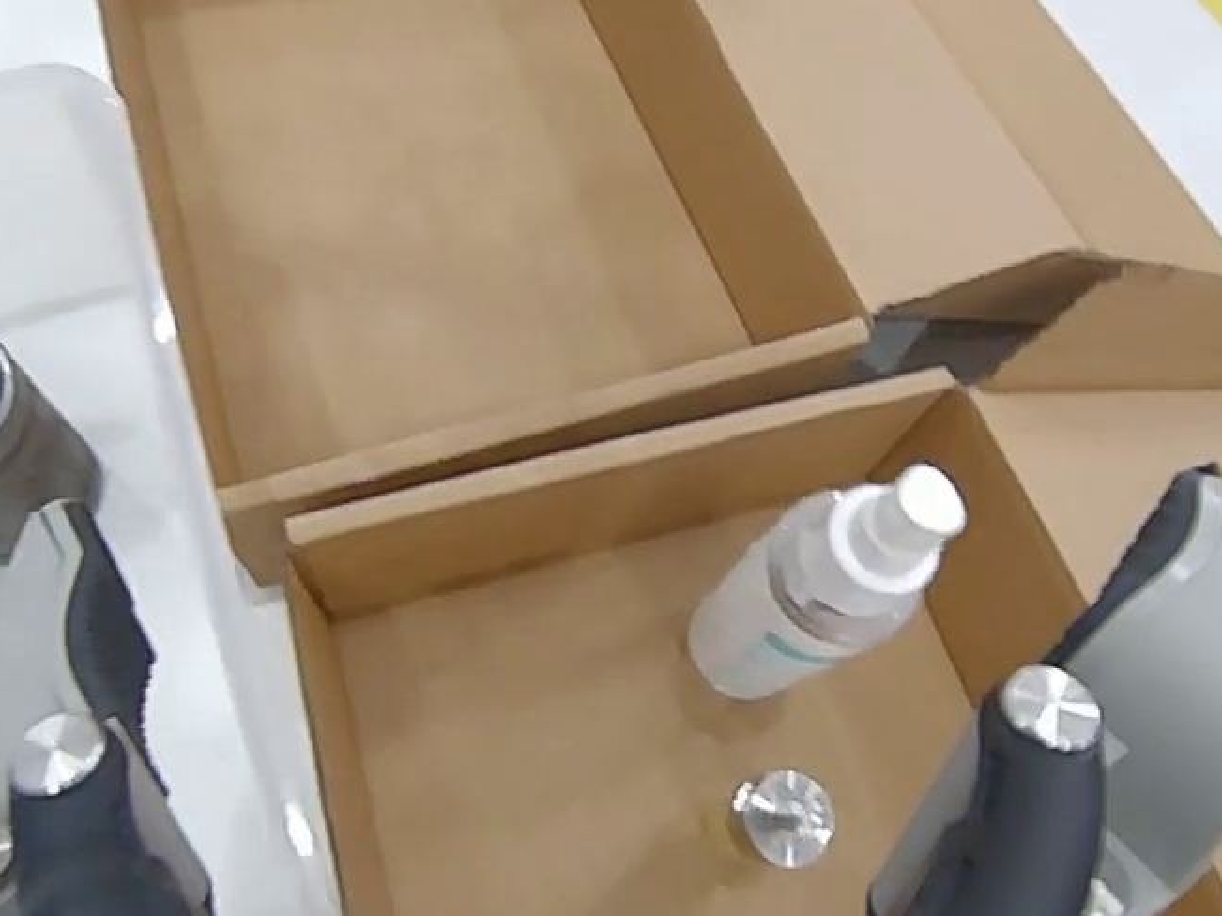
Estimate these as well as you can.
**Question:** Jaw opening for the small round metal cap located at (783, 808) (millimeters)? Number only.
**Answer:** 31

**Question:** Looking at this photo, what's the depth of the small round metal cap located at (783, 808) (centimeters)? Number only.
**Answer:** 24.6

